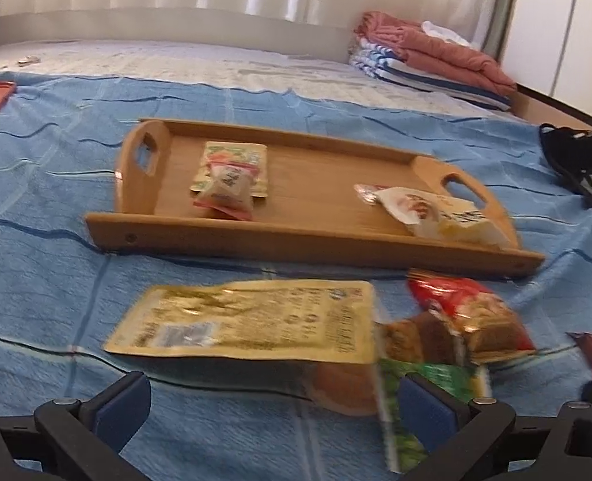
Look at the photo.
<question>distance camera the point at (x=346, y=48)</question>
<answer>167.8cm, roughly.</answer>
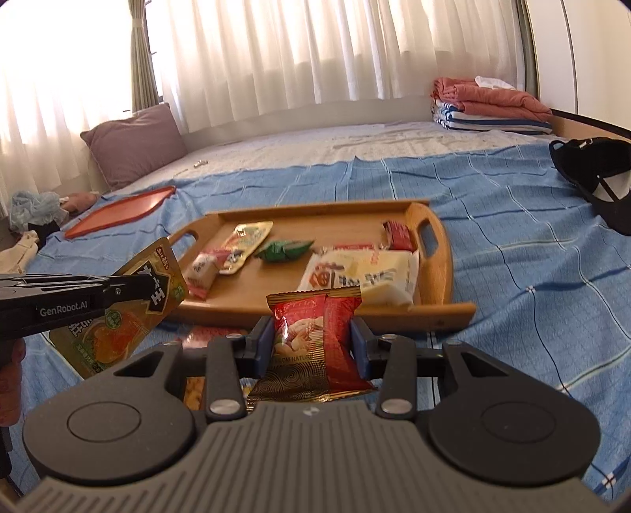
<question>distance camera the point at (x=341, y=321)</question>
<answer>13.6cm, roughly.</answer>
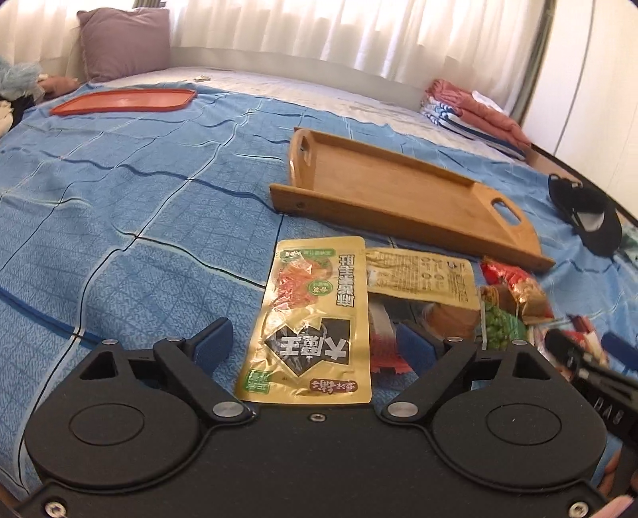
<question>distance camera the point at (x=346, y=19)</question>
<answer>125.3cm, roughly.</answer>
